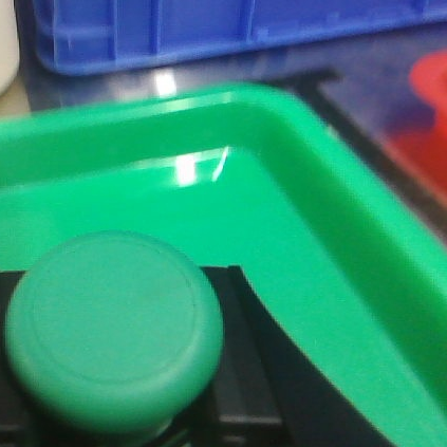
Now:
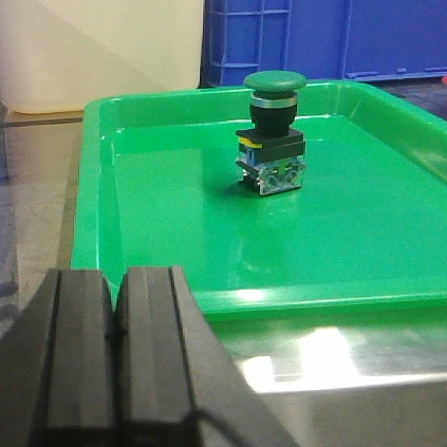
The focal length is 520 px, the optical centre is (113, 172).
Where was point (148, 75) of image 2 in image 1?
out of view
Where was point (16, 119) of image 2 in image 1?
out of view
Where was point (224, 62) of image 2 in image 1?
[57, 25]
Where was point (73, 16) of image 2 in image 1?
out of view
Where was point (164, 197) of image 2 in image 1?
out of view
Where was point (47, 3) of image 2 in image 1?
out of view
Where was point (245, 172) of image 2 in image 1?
out of view
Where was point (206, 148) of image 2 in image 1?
hidden
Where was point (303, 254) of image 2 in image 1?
out of view
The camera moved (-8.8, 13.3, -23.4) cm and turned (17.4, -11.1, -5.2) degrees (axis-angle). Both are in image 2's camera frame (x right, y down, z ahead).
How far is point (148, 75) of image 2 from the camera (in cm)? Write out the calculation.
In image 1: out of view, so can't triangulate
Estimated depth ≈ 54.6 cm
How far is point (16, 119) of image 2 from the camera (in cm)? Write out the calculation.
In image 1: out of view, so can't triangulate
Estimated depth ≈ 54.7 cm
